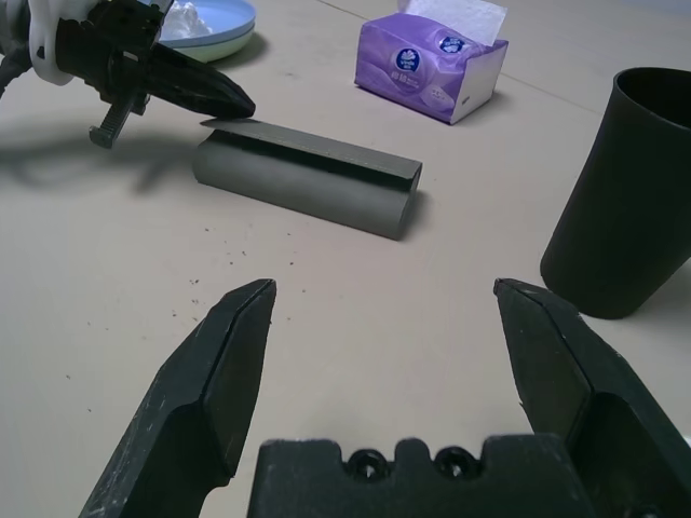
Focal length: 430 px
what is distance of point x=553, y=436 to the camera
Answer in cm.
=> Estimated at 6.3 cm.
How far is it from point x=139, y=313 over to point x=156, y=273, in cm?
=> It comes to 2.8 cm.
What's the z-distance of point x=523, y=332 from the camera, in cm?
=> 10.6 cm from the camera.
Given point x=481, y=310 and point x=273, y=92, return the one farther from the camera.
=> That's point x=273, y=92.
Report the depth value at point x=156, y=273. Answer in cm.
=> 23.2 cm or so.
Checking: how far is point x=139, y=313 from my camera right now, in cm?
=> 21.2 cm from the camera.
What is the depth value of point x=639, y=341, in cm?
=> Depth: 22.9 cm.
